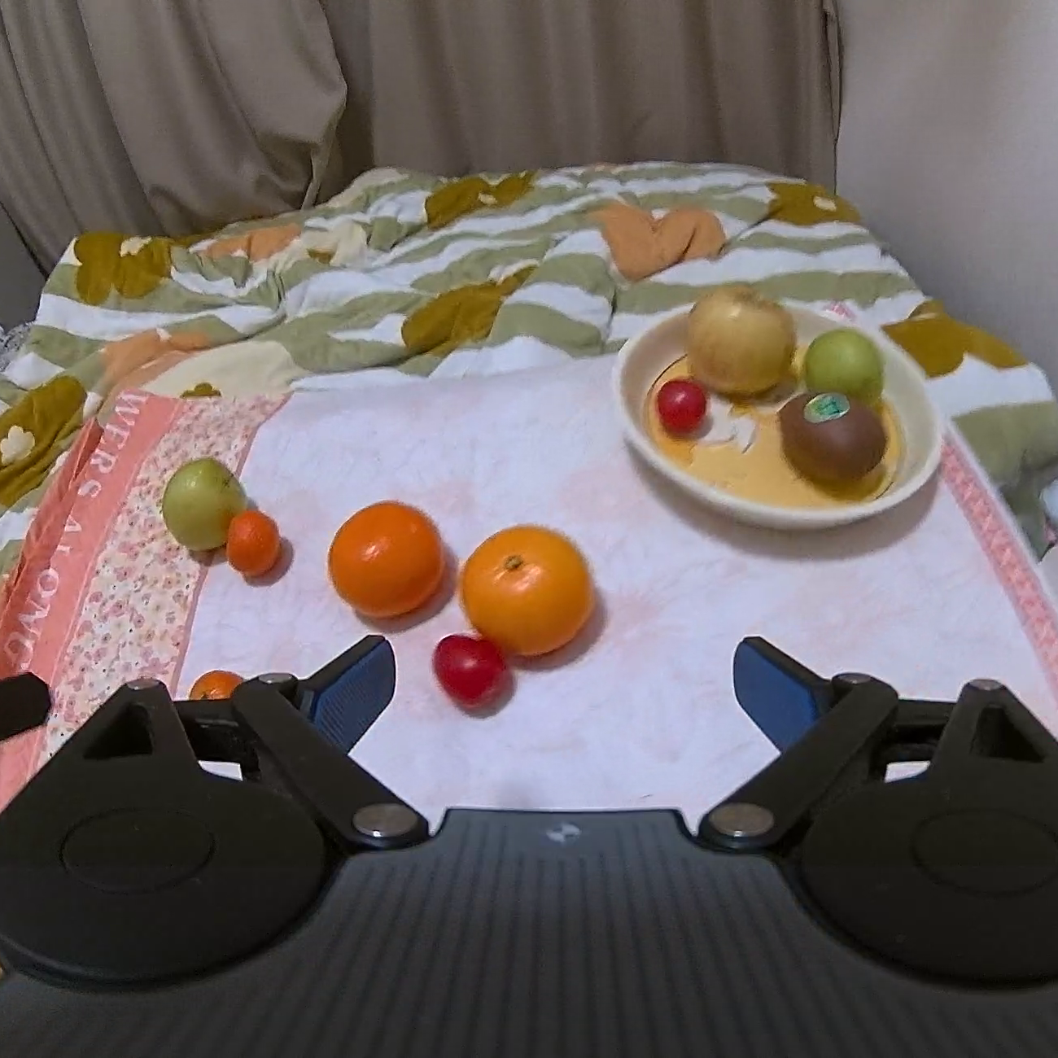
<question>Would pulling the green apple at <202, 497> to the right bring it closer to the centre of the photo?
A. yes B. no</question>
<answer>A. yes</answer>
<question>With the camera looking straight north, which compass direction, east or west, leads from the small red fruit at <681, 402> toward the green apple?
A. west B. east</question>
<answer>A. west</answer>
